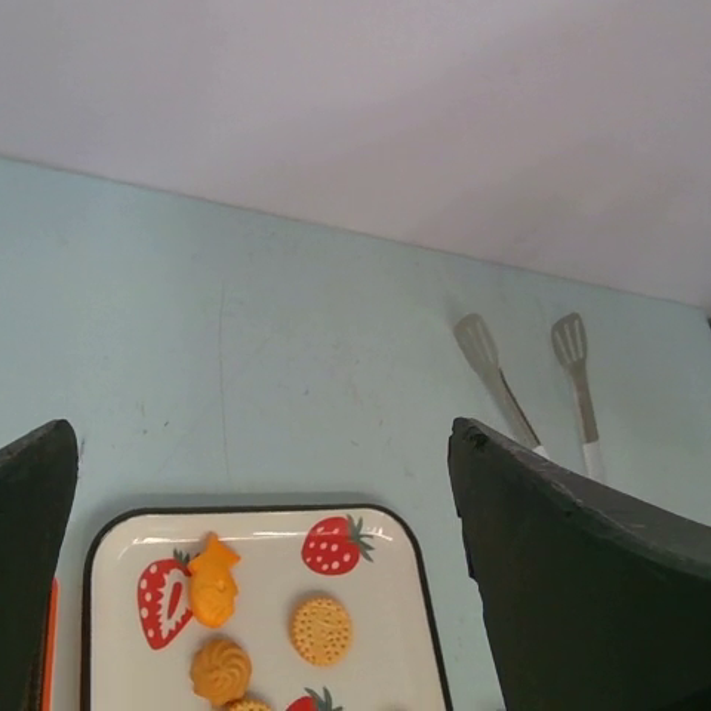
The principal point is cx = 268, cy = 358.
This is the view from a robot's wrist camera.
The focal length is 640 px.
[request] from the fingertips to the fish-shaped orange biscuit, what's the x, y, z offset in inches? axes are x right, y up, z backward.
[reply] (-1.4, -5.7, -11.7)
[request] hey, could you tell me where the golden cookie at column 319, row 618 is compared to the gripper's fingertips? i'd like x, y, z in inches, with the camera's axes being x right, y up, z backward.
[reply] (1.5, -6.9, -12.6)
